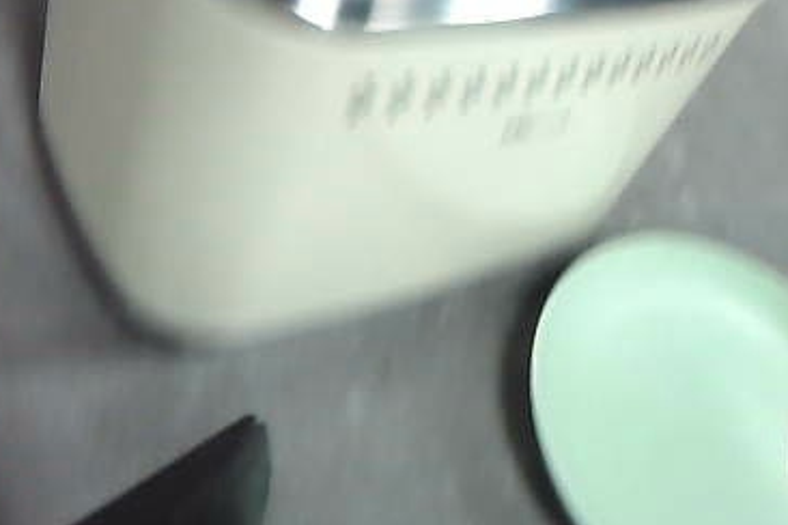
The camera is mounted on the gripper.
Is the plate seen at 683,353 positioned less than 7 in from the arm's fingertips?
No
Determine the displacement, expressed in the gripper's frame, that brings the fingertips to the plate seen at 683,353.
Right: 7 cm, down: 17 cm, forward: 33 cm
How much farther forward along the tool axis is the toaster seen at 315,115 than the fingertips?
17 cm
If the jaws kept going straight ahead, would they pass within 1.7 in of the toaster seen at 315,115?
No
